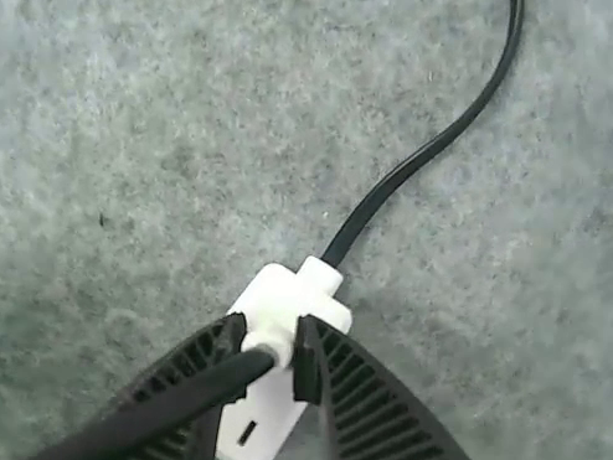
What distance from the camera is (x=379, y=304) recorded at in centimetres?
14.7

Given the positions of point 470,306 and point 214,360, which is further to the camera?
point 470,306

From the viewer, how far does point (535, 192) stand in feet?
0.49

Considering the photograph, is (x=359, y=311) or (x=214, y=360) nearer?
(x=214, y=360)

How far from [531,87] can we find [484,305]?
6.0cm

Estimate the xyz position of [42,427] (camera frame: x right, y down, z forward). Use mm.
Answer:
(-68, 51, 144)

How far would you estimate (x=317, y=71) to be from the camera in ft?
0.49

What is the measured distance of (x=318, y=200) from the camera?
14.8cm

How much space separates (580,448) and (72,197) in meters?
0.15

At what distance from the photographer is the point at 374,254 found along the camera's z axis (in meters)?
0.15

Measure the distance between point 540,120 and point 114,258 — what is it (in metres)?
0.12

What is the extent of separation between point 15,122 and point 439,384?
13.1cm

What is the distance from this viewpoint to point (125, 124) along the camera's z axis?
14.8cm

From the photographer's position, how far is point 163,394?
0.09 m

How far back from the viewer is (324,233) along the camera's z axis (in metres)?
0.15

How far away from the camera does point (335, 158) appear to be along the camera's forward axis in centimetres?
14.9

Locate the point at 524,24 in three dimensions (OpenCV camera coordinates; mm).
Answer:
(58, -55, 152)

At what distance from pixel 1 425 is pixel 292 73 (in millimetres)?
119

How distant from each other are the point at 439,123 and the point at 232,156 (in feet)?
0.18

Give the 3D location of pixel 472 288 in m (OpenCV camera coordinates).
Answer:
(0.044, 0.015, 0.148)

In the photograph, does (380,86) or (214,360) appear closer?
(214,360)
